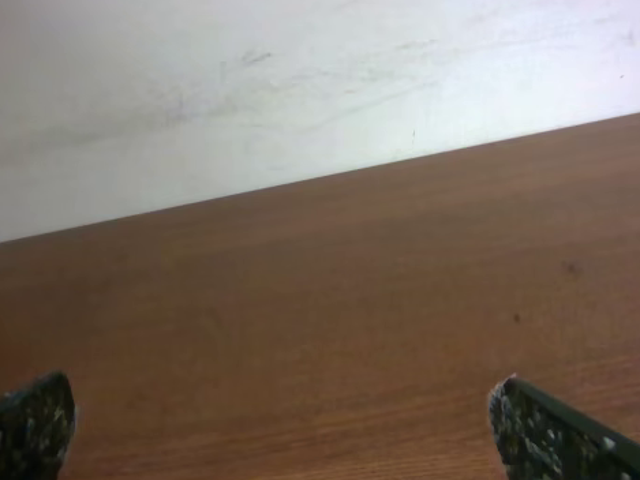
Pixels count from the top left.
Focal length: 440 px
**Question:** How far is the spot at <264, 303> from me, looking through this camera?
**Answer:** 40.5 cm from the camera.

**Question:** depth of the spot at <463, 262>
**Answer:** It's 40.5 cm away.

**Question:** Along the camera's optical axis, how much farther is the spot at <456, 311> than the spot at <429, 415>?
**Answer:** Depth difference is 7.4 cm.

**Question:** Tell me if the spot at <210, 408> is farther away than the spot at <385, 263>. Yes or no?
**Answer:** No.

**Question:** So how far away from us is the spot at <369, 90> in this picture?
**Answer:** Estimated at 57.4 cm.

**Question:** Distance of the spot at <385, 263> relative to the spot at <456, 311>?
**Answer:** That's roughly 9.0 cm.

